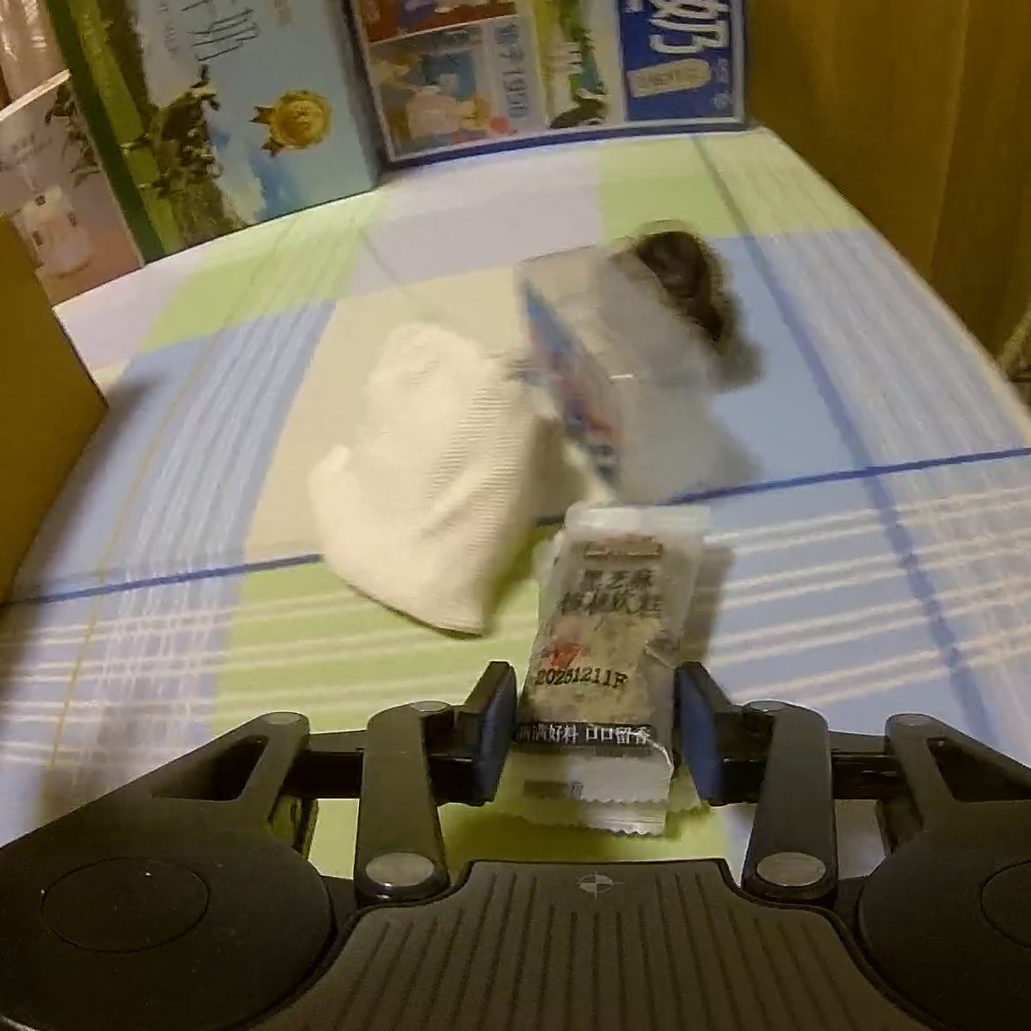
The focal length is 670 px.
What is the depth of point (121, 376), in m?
0.31
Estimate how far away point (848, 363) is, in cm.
25.0
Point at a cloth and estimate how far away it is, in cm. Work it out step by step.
Location: (425, 510)
Opposite edges: (374, 598), (491, 356)
Size in pixels = sqrt((491 - 374)^2 + (598 - 356)^2) = 269 px
Physical size: about 7.9 cm
Distance = focal length * physical size / size in pixels = 670 * 7.9 / 269 = 19.7 cm
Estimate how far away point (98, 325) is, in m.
0.36
